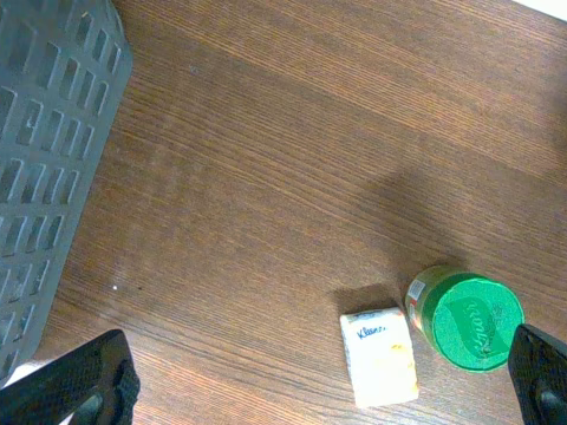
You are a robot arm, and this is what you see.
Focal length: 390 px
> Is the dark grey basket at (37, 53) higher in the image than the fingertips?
Yes.
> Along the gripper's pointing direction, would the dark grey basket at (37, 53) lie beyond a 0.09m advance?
yes
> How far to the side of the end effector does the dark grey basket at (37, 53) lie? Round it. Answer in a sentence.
Laterally, the dark grey basket at (37, 53) lies away from the gripper tips by 16cm left.
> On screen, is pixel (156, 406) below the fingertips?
Yes.
